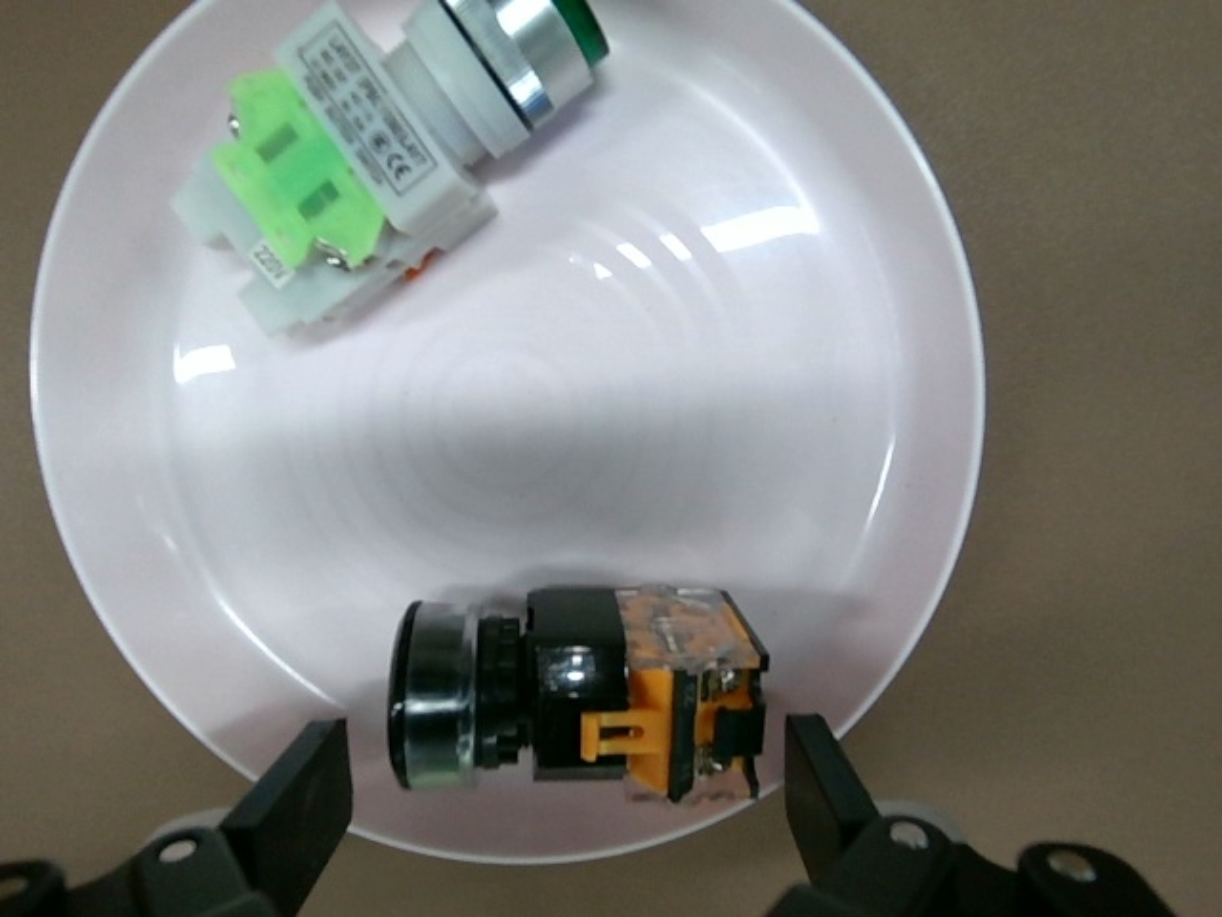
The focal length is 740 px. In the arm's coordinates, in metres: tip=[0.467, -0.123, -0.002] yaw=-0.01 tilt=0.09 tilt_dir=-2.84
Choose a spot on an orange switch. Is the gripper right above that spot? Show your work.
Orange switch: at (573, 692)
Where the gripper would land: (566, 730)
Gap right in the picture ≈ 0.006 m
Gap up in the picture ≈ 0.023 m
Picture right, in the arm's axes = (cos(yaw), sin(yaw)) = (cos(-0.01), sin(-0.01)) = (1.000, -0.010)
Picture up, in the arm's axes = (-sin(yaw), cos(yaw)) = (0.010, 1.000)
Move = gap right · picture right + gap up · picture up = 0.006 · (1.000, -0.010) + 0.023 · (0.010, 1.000) = (0.006, 0.023) m
Target = tip + move = (0.467, -0.123) + (0.006, 0.023) = (0.473, -0.100) m
Distance to move = √(0.006² + 0.023²) = 0.024 m
Lined up (within 0.02 m)? 0.024 ≥ 0.02, so no
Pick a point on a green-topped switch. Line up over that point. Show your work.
Green-topped switch: at (382, 142)
Where the gripper would land: (566, 730)
Gap right in the picture ≈ -0.025 m
Gap up in the picture ≈ 0.119 m
Picture right, in the arm's axes = (cos(yaw), sin(yaw)) = (cos(-0.01), sin(-0.01)) = (1.000, -0.010)
Picture up, in the arm's axes = (-sin(yaw), cos(yaw)) = (0.010, 1.000)
Move = gap right · picture right + gap up · picture up = -0.025 · (1.000, -0.010) + 0.119 · (0.010, 1.000) = (-0.024, 0.119) m
Target = tip + move = (0.467, -0.123) + (-0.024, 0.119) = (0.443, -0.004) m
Distance to move = √((-0.024)² + 0.119²) = 0.121 m
Lined up already (within 0.02 m)? 0.121 ≥ 0.02, so no
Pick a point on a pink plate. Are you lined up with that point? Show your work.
Pink plate: at (573, 402)
Where the gripper would land: (566, 730)
Gap right in the picture ≈ 0.002 m
Gap up in the picture ≈ 0.072 m
Picture right, in the arm's axes = (cos(yaw), sin(yaw)) = (cos(-0.01), sin(-0.01)) = (1.000, -0.010)
Picture up, in the arm's axes = (-sin(yaw), cos(yaw)) = (0.010, 1.000)
Move = gap right · picture right + gap up · picture up = 0.002 · (1.000, -0.010) + 0.072 · (0.010, 1.000) = (0.003, 0.072) m
Target = tip + move = (0.467, -0.123) + (0.003, 0.072) = (0.470, -0.051) m
Distance to move = √(0.003² + 0.072²) = 0.072 m
Lined up (within 0.02 m)? 0.072 ≥ 0.02, so no
